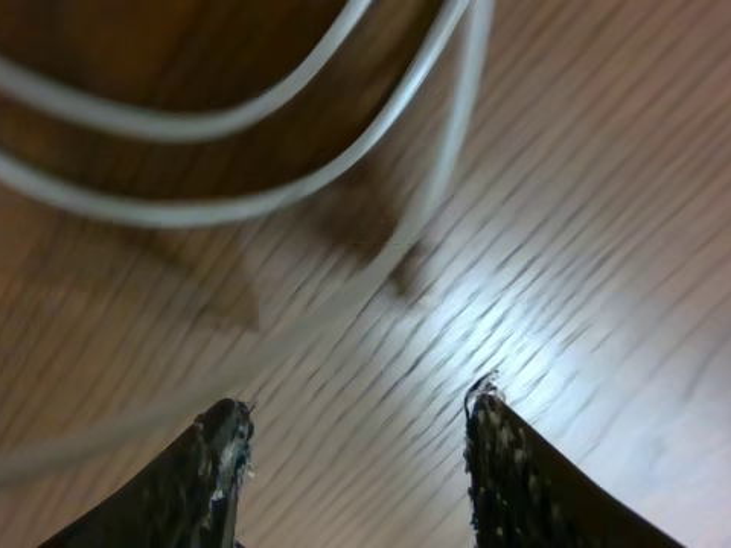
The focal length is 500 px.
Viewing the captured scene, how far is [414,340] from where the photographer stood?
4.74 inches

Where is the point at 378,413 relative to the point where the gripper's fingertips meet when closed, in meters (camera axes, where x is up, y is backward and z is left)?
(-0.002, -0.035, -0.006)

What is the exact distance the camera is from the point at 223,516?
83 mm

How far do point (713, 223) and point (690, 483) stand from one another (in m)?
0.091

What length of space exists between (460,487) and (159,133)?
0.409 feet

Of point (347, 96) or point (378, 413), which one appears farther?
point (378, 413)

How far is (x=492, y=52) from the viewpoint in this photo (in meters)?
0.093

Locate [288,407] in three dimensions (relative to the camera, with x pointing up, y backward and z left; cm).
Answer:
(-3.4, -12.6, 2.0)

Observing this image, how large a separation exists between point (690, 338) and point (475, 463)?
82mm

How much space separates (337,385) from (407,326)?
0.078 feet

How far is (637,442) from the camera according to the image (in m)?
0.146

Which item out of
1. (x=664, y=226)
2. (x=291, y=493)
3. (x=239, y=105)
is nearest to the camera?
(x=239, y=105)

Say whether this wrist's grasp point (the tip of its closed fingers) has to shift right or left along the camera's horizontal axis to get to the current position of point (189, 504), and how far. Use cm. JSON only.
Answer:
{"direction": "left", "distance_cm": 2.2}

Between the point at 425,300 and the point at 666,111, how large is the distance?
63mm

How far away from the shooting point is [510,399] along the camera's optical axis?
0.132 m

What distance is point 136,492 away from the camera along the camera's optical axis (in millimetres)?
66

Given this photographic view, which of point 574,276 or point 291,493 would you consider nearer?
point 574,276

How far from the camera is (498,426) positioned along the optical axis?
8.2 centimetres

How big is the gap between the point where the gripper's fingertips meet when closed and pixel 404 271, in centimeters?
4.0

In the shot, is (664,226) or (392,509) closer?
(664,226)

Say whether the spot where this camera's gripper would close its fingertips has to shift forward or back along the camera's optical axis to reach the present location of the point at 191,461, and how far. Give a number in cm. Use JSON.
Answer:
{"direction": "back", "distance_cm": 2.1}

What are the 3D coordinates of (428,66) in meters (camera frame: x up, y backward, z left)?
(0.039, -0.093, -0.012)

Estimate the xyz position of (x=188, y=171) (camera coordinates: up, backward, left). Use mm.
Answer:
(20, -96, 35)

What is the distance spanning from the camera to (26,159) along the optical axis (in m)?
0.092

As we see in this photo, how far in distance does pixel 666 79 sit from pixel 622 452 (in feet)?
0.343

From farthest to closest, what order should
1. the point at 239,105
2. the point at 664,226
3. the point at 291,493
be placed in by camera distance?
the point at 291,493, the point at 664,226, the point at 239,105

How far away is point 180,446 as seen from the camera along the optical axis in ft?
0.256
